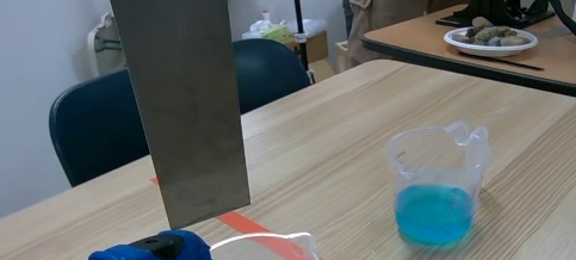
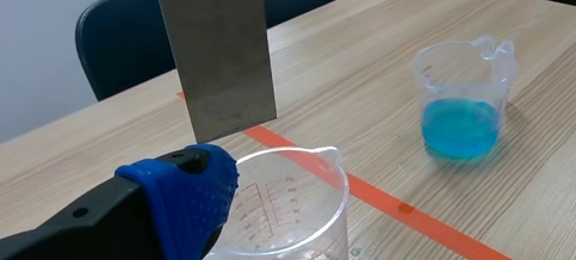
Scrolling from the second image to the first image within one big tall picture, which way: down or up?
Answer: up
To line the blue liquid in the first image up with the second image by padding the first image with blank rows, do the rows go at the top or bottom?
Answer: bottom
